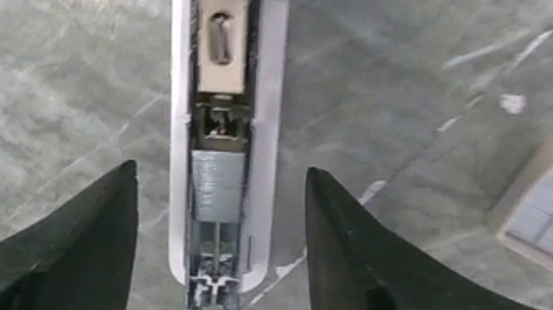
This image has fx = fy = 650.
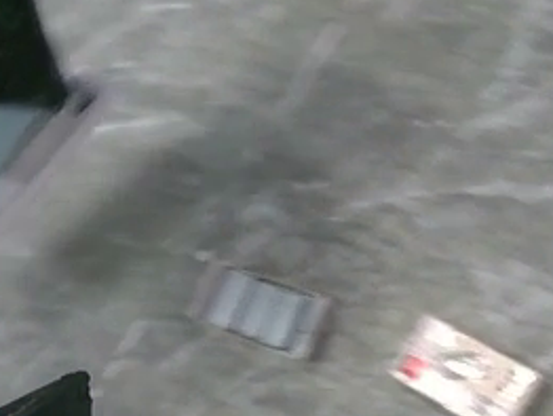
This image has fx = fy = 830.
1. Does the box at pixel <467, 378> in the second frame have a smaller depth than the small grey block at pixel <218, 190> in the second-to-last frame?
no
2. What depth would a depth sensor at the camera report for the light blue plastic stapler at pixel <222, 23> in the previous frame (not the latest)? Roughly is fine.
roughly 14 centimetres
